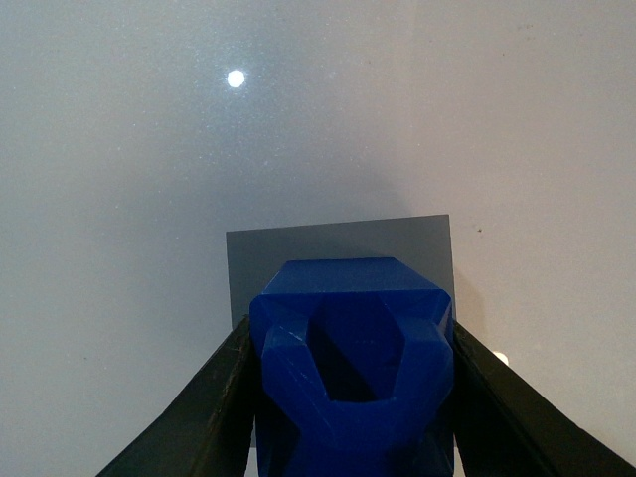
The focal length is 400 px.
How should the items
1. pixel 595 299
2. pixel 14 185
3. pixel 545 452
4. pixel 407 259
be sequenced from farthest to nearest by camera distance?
pixel 14 185
pixel 595 299
pixel 407 259
pixel 545 452

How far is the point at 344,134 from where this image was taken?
222 mm

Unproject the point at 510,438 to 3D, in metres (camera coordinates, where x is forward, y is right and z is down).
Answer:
(0.067, 0.033, 0.034)

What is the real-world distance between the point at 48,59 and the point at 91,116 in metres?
0.05

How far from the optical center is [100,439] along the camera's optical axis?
237 mm

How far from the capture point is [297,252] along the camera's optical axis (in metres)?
0.14

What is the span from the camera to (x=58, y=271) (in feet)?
0.79

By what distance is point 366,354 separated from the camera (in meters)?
0.08

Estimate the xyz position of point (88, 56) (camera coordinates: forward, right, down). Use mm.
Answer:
(237, -139, -113)

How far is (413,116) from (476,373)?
172 millimetres

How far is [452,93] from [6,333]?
30.2cm

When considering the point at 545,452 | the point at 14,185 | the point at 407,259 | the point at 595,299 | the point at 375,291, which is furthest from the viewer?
the point at 14,185

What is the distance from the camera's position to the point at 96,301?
0.24 m

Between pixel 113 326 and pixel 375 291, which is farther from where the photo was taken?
pixel 113 326

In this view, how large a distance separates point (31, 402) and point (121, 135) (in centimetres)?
17.4

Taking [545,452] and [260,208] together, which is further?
[260,208]

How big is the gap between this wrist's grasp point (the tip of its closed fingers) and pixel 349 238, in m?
0.05

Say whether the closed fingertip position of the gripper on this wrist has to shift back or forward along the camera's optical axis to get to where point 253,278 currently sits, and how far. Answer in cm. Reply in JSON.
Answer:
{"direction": "forward", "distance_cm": 4.3}

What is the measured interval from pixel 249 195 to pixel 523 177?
150 mm

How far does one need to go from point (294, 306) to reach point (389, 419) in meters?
0.03

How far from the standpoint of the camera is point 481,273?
0.21 metres

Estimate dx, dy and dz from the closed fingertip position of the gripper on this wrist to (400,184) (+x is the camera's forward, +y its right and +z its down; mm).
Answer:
(118, 38, -55)

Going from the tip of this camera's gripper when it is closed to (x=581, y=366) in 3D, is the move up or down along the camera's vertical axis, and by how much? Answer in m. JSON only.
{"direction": "down", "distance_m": 0.042}

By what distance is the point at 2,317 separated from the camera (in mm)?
244

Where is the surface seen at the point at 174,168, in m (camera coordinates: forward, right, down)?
(0.231, -0.084, -0.044)

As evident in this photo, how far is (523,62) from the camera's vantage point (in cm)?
21.1

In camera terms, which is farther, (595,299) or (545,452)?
(595,299)
